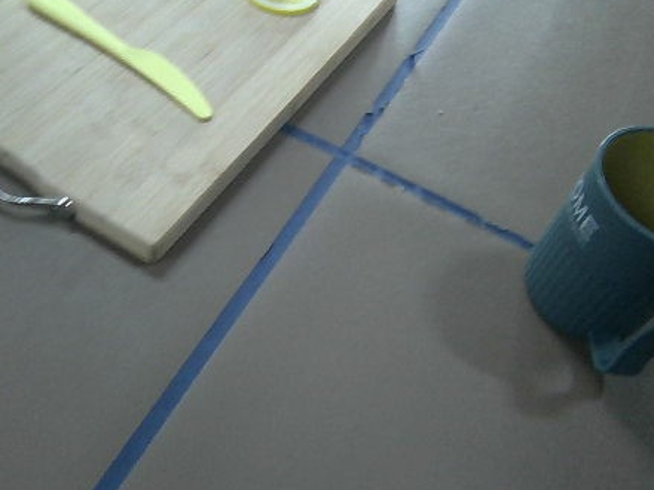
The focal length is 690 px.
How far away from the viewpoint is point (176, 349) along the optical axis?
0.363m

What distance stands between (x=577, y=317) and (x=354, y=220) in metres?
0.141

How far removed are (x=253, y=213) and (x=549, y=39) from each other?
0.320 metres

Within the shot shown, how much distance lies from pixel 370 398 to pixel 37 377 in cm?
17.3

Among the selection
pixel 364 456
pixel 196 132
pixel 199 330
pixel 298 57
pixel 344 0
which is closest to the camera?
pixel 364 456

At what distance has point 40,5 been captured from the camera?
478 mm

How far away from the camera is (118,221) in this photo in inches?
15.27

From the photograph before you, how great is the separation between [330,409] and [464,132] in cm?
24.2

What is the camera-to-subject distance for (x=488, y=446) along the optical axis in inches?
14.31

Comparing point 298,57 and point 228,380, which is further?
point 298,57

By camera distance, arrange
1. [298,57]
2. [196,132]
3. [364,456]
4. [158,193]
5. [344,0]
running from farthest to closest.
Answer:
[344,0], [298,57], [196,132], [158,193], [364,456]

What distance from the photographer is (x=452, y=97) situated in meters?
0.529

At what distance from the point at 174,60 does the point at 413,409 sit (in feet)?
0.933

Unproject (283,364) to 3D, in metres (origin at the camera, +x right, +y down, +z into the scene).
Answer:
(-0.024, 0.065, 0.369)

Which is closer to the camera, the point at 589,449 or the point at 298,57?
the point at 589,449

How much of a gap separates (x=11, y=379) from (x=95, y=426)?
51 millimetres

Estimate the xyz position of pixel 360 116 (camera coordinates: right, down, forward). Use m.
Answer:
(0.023, -0.092, 0.499)

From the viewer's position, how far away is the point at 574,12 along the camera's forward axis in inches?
24.66

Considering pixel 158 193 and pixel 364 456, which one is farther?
pixel 158 193

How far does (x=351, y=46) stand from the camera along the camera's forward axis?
0.533m

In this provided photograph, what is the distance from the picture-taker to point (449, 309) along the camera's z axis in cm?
41.1

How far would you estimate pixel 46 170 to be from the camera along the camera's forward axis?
40.0cm

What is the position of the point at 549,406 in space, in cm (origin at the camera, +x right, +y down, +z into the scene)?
(12.1, 8.8, 38.4)
